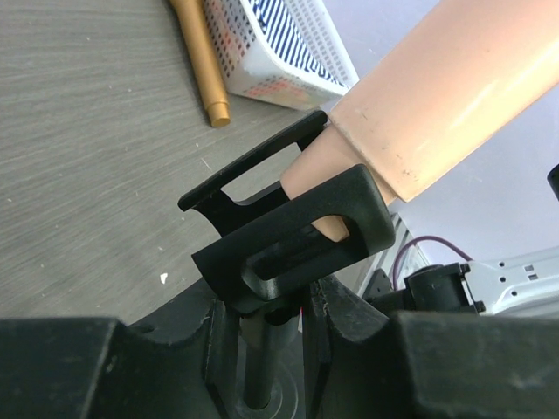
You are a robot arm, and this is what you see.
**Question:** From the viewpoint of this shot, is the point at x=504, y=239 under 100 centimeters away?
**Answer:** yep

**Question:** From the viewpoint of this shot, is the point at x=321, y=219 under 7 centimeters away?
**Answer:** nope

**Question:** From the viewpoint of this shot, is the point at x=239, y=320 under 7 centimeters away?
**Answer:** nope

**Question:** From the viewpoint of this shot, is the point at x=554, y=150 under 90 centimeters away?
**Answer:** yep

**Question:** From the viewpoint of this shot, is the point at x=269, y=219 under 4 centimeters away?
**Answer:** nope

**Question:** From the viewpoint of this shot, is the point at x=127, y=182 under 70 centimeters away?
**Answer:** yep

